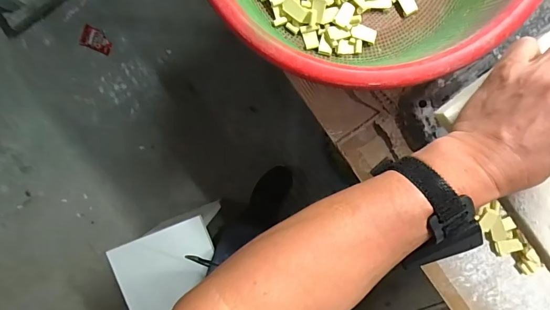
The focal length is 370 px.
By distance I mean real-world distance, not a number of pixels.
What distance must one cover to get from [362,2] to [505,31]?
200 mm

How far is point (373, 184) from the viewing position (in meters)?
0.277

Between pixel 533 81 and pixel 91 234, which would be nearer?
pixel 533 81

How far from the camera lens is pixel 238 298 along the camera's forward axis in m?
0.224

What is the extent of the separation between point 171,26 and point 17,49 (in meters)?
0.448

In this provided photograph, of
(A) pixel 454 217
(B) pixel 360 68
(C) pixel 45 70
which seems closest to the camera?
(A) pixel 454 217

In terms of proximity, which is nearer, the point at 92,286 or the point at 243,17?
the point at 243,17

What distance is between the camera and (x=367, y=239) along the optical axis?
25.2 centimetres

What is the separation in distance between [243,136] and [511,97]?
0.956 metres

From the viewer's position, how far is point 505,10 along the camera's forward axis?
0.408 metres

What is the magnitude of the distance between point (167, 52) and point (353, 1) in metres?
0.752

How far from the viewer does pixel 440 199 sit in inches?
10.17

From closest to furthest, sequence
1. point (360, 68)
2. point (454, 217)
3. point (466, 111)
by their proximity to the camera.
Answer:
1. point (454, 217)
2. point (466, 111)
3. point (360, 68)

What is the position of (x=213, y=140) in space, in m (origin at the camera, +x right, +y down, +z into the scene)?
(-0.194, -0.047, 1.179)

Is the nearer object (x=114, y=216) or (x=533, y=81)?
(x=533, y=81)

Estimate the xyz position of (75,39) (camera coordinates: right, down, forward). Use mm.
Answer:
(-590, -342, 1099)

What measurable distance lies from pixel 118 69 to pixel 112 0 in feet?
0.649

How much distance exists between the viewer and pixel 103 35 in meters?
1.109

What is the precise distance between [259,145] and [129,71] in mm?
455

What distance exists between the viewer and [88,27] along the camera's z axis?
1.098 metres

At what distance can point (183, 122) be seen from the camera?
3.775 feet

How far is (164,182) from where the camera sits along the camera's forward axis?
115.3 cm

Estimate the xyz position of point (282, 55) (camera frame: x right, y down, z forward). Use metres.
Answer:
(0.009, -0.112, 0.418)
